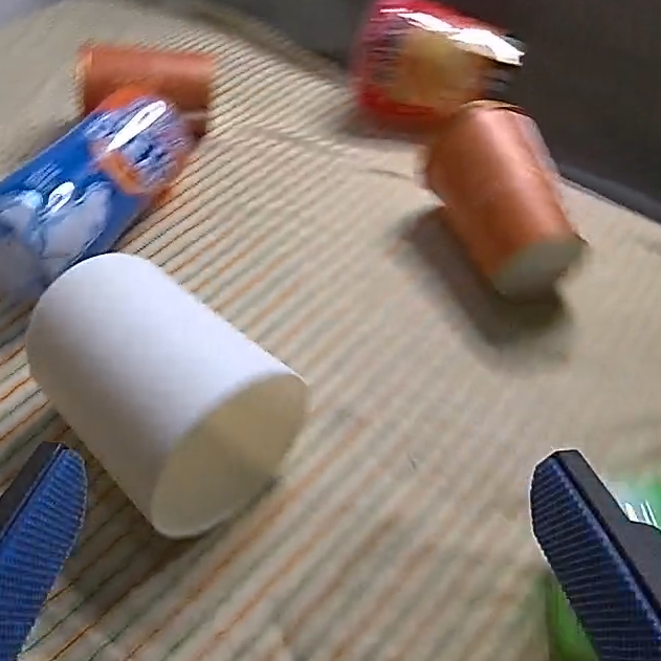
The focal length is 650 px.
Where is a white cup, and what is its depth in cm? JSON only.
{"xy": [192, 416], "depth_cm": 19.3}
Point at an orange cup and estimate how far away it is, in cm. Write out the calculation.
Location: (494, 179)
Endpoints: (459, 113), (553, 288)
Size in the image = √((553 - 459)² + (288 - 113)²) = 199 px
Actual size ≈ 10.2 cm
Depth = focal length × actual size / size in the image = 650 × 10.2 / 199 = 33.3 cm
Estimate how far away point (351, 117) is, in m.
0.440
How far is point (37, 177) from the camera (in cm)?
29.7
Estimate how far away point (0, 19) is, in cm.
60.4
